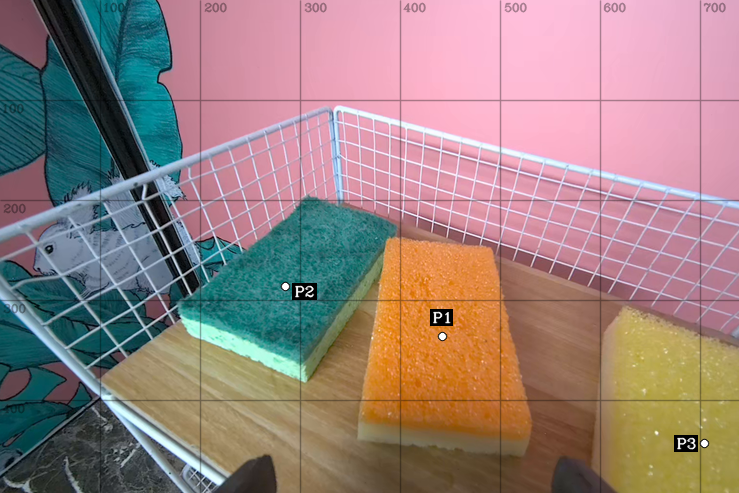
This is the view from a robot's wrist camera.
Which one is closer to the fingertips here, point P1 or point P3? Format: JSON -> {"estimate": "point P1"}
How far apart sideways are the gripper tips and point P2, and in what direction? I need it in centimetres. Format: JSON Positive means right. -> {"right_cm": -6.3}
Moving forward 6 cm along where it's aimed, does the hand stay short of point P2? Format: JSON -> {"estimate": true}
